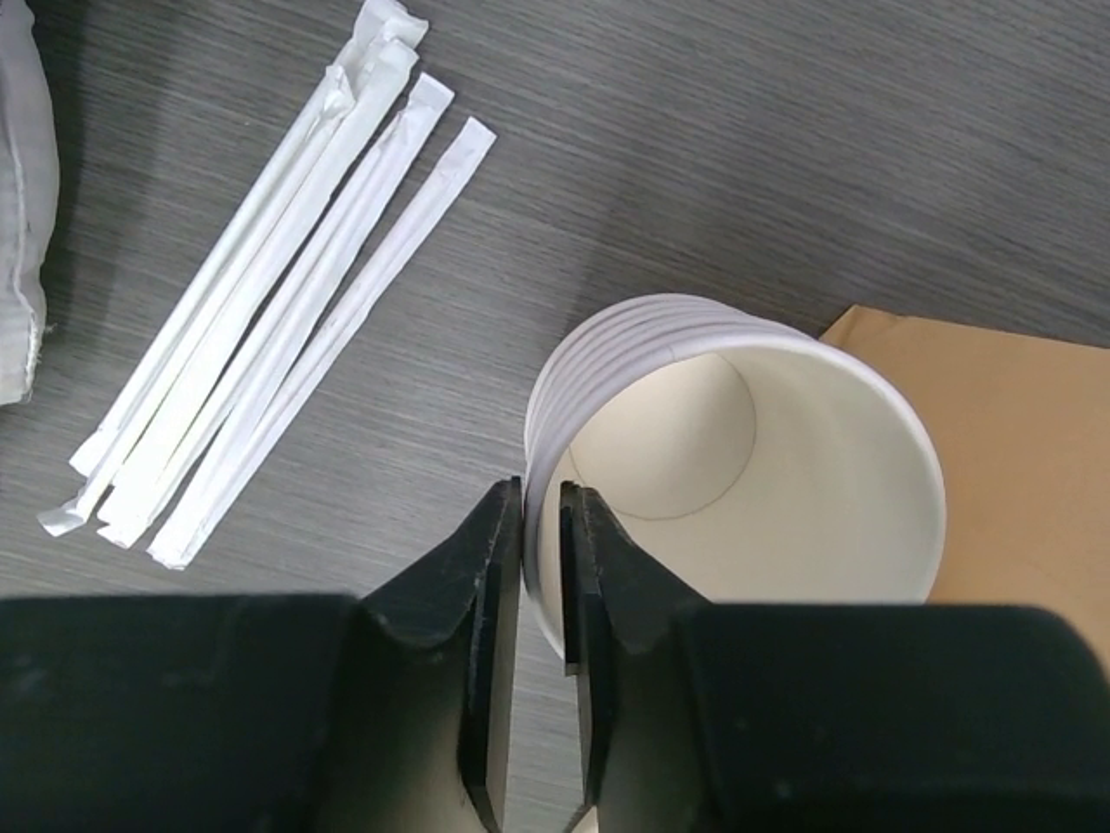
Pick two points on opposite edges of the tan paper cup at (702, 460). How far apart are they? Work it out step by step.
Actual size ≈ 8.7 cm
Endpoints: (525, 486), (924, 428)
Apparent size = √((924 - 525)² + (486 - 428)²) = 403 px
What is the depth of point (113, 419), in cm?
29.2
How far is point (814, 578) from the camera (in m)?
0.173
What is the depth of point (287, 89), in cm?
26.5
